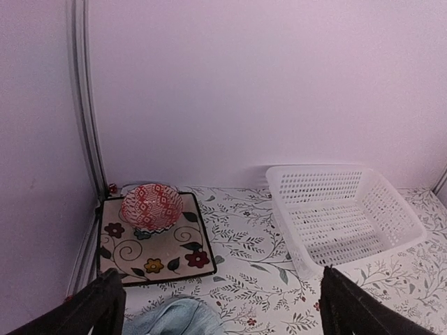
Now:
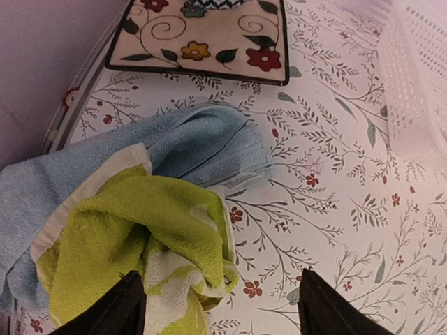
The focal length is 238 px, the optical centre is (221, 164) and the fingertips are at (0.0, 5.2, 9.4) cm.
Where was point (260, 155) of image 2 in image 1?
[213, 321]
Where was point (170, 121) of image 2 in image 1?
[154, 316]
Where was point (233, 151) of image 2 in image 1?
[197, 323]
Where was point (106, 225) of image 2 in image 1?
out of view
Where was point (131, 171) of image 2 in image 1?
out of view
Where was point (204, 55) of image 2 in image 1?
[160, 267]
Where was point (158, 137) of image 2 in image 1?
[150, 326]
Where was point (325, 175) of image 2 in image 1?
[259, 315]
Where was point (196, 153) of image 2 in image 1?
[175, 330]
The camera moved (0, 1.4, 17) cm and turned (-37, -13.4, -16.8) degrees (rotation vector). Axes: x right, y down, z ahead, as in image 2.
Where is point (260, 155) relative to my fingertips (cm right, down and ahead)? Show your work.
In image 1: (213, 321)
Lens distortion: too large to triangulate
Estimated depth ≈ 21.6 cm
Right of the camera = (x − centre x) × depth ÷ focal length = (260 − 221) × 21.6 ÷ 238 = 3.5 cm
Down from the camera = (y − centre y) × depth ÷ focal length = (155 − 164) × 21.6 ÷ 238 = -0.8 cm
Offset = (right, down, depth) − fingertips = (3.5, -0.8, 21.6) − (0.0, 5.2, 9.4) = (3.5, -6.0, 12.2) cm
Would closing now pinch that exact spot? no
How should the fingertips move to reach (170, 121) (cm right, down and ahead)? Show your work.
In image 1: (154, 316)
Lens distortion: too large to triangulate
Estimated depth ≈ 22.2 cm
Right of the camera ≈ -4.9 cm
Down from the camera ≈ -4.1 cm
Offset = (right, down, depth) − fingertips = (-4.9, -4.1, 22.2) − (0.0, 5.2, 9.4) = (-4.9, -9.3, 12.8) cm
Would closing now pinch that exact spot? no
